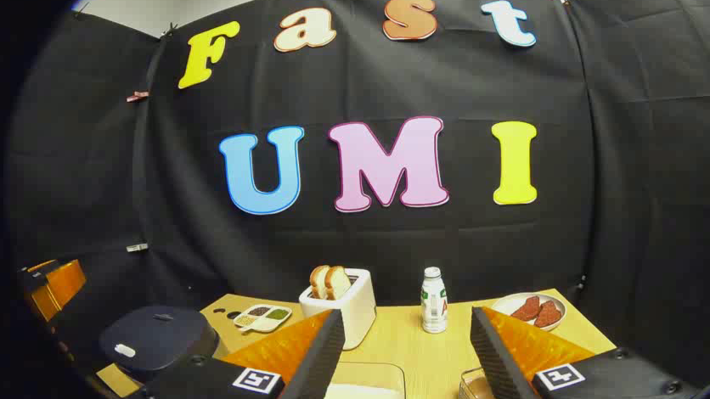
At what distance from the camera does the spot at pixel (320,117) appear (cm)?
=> Roughly 85.3 centimetres
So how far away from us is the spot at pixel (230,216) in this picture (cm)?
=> Roughly 91.1 centimetres
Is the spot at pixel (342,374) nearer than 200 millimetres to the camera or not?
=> No
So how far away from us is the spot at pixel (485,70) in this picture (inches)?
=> Roughly 30.6 inches
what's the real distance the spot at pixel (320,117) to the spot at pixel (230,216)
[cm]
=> Roughly 50.4 centimetres
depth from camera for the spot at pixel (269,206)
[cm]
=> Roughly 89.2 centimetres
